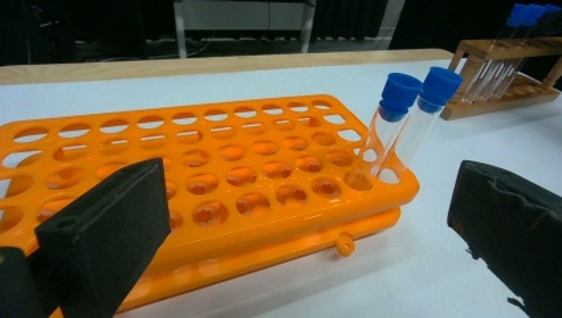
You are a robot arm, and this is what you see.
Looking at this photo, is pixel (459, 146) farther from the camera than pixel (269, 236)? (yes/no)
Yes.
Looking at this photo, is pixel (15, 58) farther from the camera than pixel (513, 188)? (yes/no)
Yes.
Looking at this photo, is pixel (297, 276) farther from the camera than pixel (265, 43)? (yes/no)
No.
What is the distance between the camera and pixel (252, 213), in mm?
153
